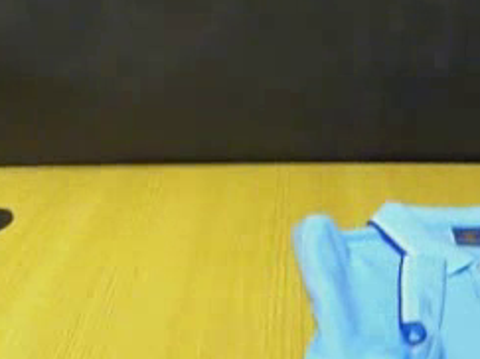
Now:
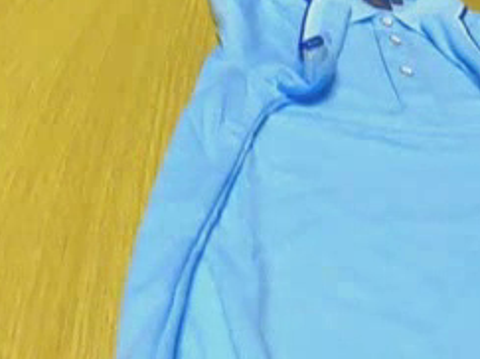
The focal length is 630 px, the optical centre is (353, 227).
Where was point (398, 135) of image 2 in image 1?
out of view
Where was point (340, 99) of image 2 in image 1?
out of view
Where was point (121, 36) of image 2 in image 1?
[215, 316]
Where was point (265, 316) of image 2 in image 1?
out of view
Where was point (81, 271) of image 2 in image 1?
out of view
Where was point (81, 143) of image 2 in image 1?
out of view
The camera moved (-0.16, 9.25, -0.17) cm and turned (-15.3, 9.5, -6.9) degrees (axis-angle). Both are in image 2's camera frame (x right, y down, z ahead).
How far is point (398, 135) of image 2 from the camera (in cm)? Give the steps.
Same point in image 1: out of view, so can't triangulate
Depth ≈ 36.0 cm
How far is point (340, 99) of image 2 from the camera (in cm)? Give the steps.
Same point in image 1: out of view, so can't triangulate
Depth ≈ 37.8 cm
